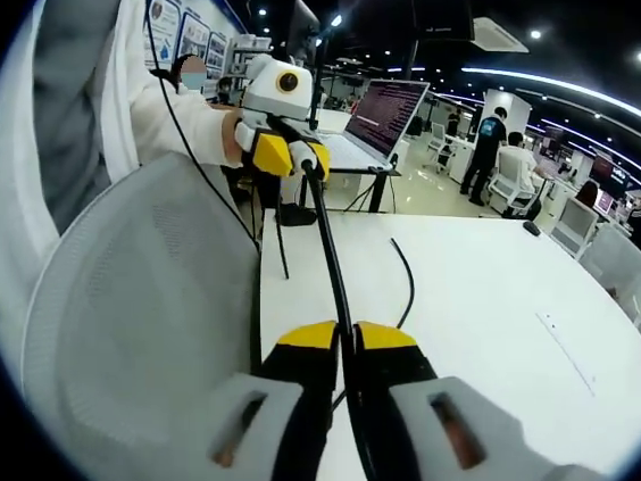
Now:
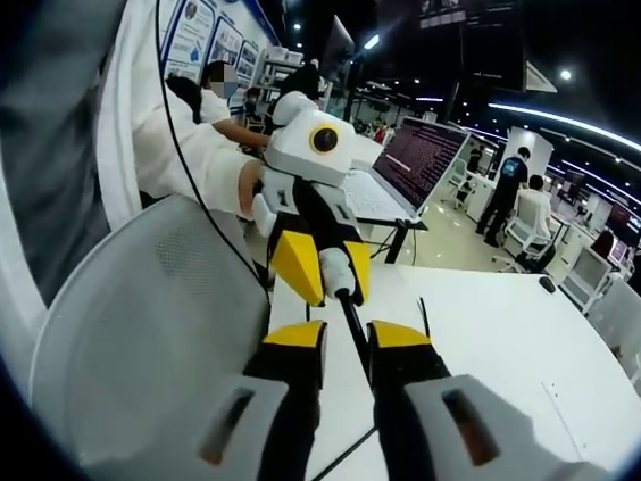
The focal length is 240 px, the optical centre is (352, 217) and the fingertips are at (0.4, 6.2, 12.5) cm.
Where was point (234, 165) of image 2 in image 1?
[217, 118]
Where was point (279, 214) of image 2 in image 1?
[256, 129]
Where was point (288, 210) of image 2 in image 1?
[263, 127]
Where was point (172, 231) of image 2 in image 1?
[167, 181]
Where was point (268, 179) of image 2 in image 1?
[246, 115]
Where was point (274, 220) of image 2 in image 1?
[253, 133]
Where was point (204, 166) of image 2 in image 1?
[191, 124]
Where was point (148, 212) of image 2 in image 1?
[144, 167]
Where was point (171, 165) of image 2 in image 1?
[162, 130]
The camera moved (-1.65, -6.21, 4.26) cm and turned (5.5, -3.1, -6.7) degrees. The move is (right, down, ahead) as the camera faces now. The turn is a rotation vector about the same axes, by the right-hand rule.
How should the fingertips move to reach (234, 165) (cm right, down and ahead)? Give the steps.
Same point in image 1: (217, 118)
Lens distortion: too large to triangulate
Depth ≈ 23.7 cm
Right of the camera ≈ -13.0 cm
Down from the camera ≈ -5.7 cm
Offset = (right, down, depth) − fingertips = (-13.0, -5.7, 23.7) − (0.4, 6.2, 12.5) = (-13.4, -11.9, 11.2) cm
Between the fingers? no
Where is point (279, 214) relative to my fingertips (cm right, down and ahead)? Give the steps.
Same point in image 1: (256, 129)
Lens distortion: too large to triangulate
Depth ≈ 15.3 cm
Right of the camera = (x − centre x) × depth / focal length = (279 − 352) × 15.3 / 240 = -4.7 cm
Down from the camera = (y − centre y) × depth / focal length = (214 − 217) × 15.3 / 240 = -0.2 cm
Offset = (right, down, depth) − fingertips = (-4.7, -0.2, 15.3) − (0.4, 6.2, 12.5) = (-5.1, -6.4, 2.8) cm
Between the fingers? no
